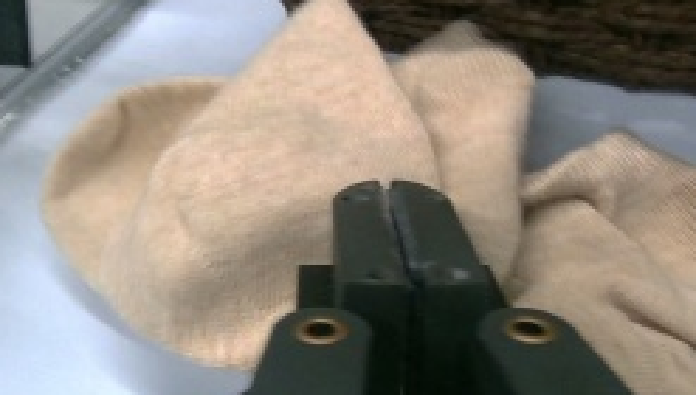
### Estimate the camera's range to the point at <43, 77>. Give it in cm.
About 23.0 centimeters

### From this vantage point, how far off is the point at <429, 32>? Give it in cm.
About 18.1 centimeters

### Am I right that the point at <579, 269> is closer to the camera than the point at <1, 227>, or not? (Y/N)
Y

### Give an estimate of the distance between the point at <1, 227> and the point at <429, 32>. Give it in cm.
About 14.2 centimeters

### What's the depth of the point at <291, 198> in this frame? Give it in cm.
About 9.8 centimeters

### What distance separates the point at <669, 306> from the camera? Give it in cm.
About 9.4 centimeters

### Depth reading at the point at <672, 306>? Give it in cm.
About 9.4 centimeters

